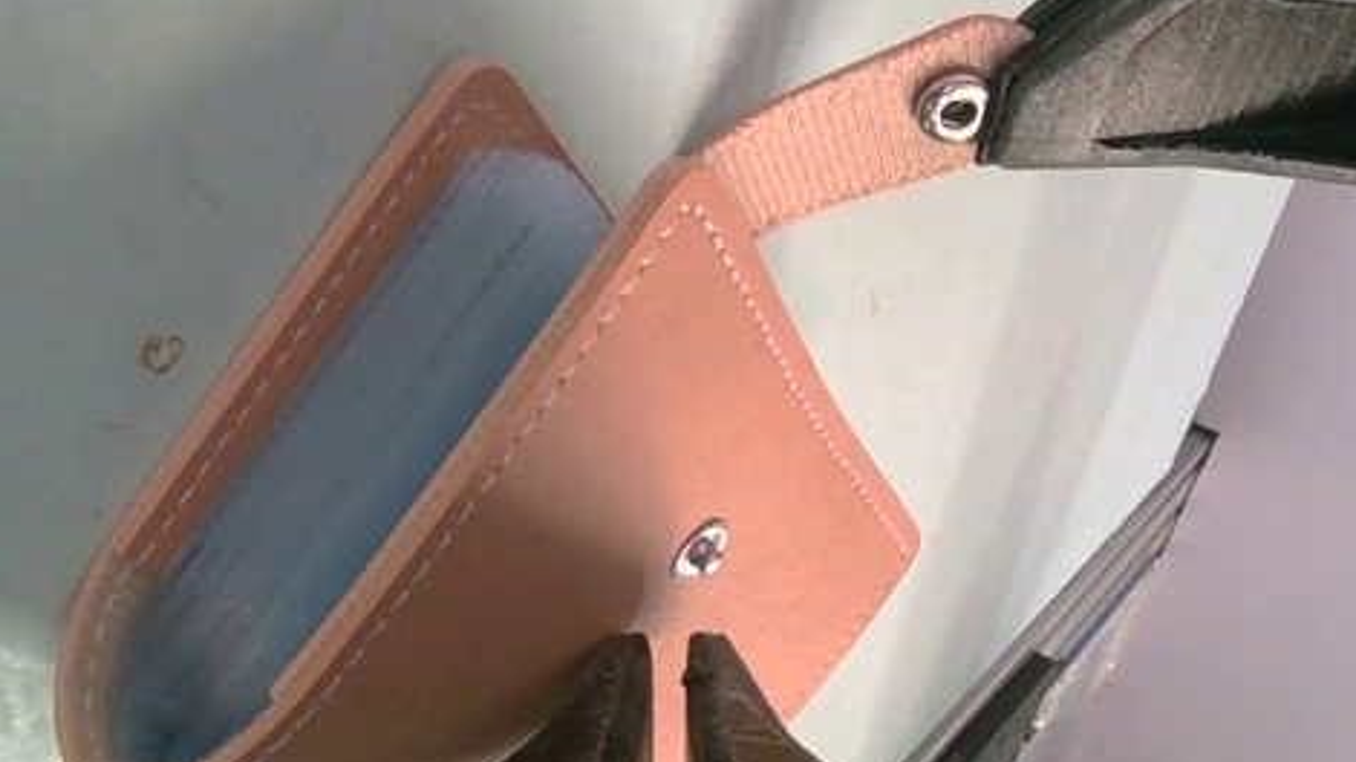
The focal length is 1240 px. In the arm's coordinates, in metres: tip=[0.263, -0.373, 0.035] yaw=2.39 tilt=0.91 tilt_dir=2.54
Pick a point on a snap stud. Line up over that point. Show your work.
Snap stud: at (699, 552)
Going straight down, the gripper lands at: (491, 551)
Error right in the image ~ 0.007 m
Error up in the image ~ 0.012 m
Image right, in the arm's axes = (cos(yaw), sin(yaw)) = (cos(2.39), sin(2.39)) = (-0.731, 0.683)
Image up, in the arm's axes = (-sin(yaw), cos(yaw)) = (-0.683, -0.731)
Move = error right * image right + error up * image up = 0.007 * (-0.731, 0.683) + 0.012 * (-0.683, -0.731) = (-0.013, -0.004) m
Goal = tip + move = (0.263, -0.373) + (-0.013, -0.004) = (0.250, -0.377) m
Distance to move = sqrt((-0.013)**2 + (-0.004)**2) = 0.014 m
Lined up already (within 0.02 m)? 0.014 < 0.02, so yes
